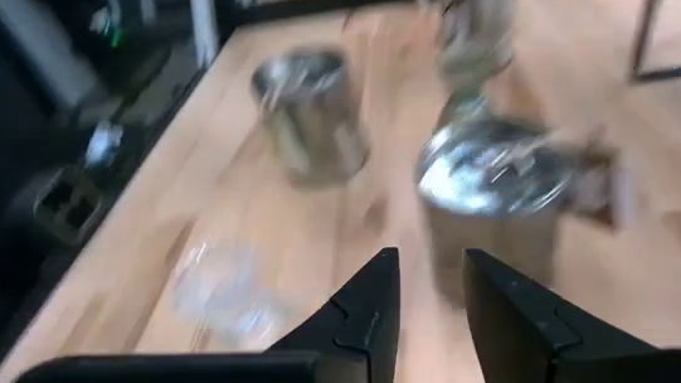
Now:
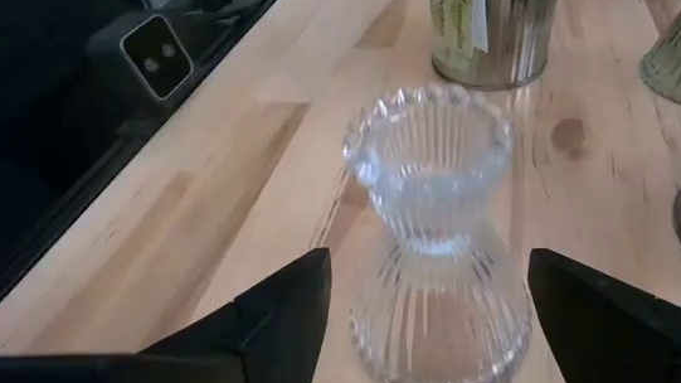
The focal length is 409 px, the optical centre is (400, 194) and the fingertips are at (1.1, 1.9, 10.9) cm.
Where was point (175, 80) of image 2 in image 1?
[83, 218]
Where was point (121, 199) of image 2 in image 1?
[49, 323]
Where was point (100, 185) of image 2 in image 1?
[29, 315]
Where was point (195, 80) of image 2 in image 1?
[102, 210]
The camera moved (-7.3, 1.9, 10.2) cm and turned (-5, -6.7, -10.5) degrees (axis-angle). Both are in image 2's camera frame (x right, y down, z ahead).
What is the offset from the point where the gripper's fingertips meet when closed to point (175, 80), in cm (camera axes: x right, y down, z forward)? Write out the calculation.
Match in image 1: (83, 218)
Lens distortion: small
Without the rotation = (83, 218) rotated by (5, 6.7, 10.5) degrees = (156, 132)
Shift in y = 132 - 80 = 52 px
Pixels from centre = 132 - 194 = -62 px
Depth = (focal length · move down - pixels from centre · move ahead) / shift = (409 · 1.9 - (-62) · 10.2) / 52 = (777.1 - (-632.4)) / 52 = 1409.5 / 52 = 27.1 cm
Right of the camera = (x - centre x) · depth / focal length = (175 - 400) · 27.1 / 409 = -14.9 cm
Down from the camera = (y - centre y) · depth / focal length = (80 - 194) · 27.1 / 409 = -7.6 cm
Offset = (right, down, depth) - fingertips = (-14.9, -7.6, 27.1) - (1.1, 1.9, 10.9) = (-16.0, -9.5, 16.2) cm
Would the fingertips close on that exact spot? no
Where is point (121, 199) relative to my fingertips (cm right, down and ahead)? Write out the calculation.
Match in image 1: (49, 323)
Lens distortion: small
Without the rotation = (49, 323) rotated by (5, 6.7, 10.5) degrees = (117, 221)
Shift in y = 221 - 199 = 22 px
Pixels from centre = 221 - 194 = 27 px
Depth = (focal length · move down - pixels from centre · move ahead) / shift = (409 · 1.9 - 27 · 10.2) / 22 = (777.1 - 275.4) / 22 = 501.7 / 22 = 22.8 cm
Right of the camera = (x - centre x) · depth / focal length = (121 - 400) · 22.8 / 409 = -15.6 cm
Down from the camera = (y - centre y) · depth / focal length = (199 - 194) · 22.8 / 409 = 0.3 cm
Offset = (right, down, depth) - fingertips = (-15.6, 0.3, 22.8) - (1.1, 1.9, 10.9) = (-16.7, -1.6, 11.9) cm
Would the fingertips close on that exact spot? no
